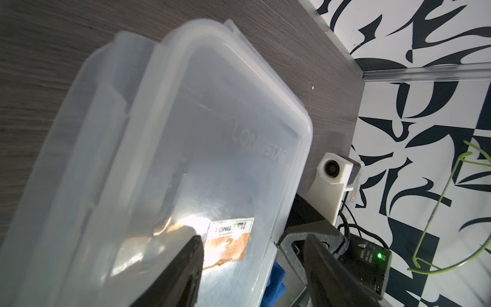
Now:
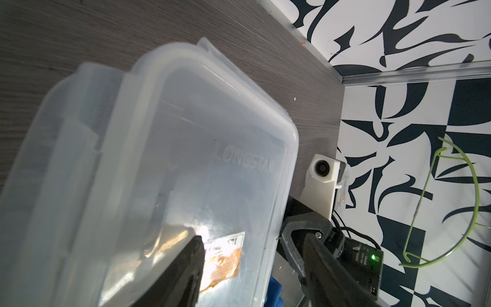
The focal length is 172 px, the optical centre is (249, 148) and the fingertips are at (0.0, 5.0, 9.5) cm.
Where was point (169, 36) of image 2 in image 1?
[196, 8]
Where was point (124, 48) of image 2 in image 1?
[155, 16]
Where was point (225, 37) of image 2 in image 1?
[249, 15]
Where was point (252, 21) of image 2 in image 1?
[277, 1]
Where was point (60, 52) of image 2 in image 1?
[99, 13]
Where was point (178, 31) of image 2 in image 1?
[205, 4]
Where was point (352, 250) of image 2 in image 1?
[357, 247]
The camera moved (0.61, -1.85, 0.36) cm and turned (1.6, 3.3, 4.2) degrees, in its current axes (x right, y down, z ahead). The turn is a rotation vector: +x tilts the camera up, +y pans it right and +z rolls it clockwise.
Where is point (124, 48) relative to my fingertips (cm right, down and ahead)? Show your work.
Same point in image 1: (155, 16)
Lens distortion: small, but non-square pixels can throw off triangulation
Depth by eye: about 13.9 cm
Right of the camera: about -10.1 cm
Down from the camera: about -7.6 cm
Offset = (right, down, depth) - fingertips = (-10.1, -7.6, 13.9) - (0.0, 5.0, 9.5) = (-10.1, -12.6, 4.4) cm
Between the fingers? no
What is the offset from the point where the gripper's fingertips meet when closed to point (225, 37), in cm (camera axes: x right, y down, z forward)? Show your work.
Same point in image 1: (249, 15)
Lens distortion: small, but non-square pixels can throw off triangulation
Depth by eye: about 21.2 cm
Right of the camera: about -3.0 cm
Down from the camera: about -12.8 cm
Offset = (right, down, depth) - fingertips = (-3.0, -12.8, 21.2) - (0.0, 5.0, 9.5) = (-3.0, -17.8, 11.7) cm
Between the fingers? no
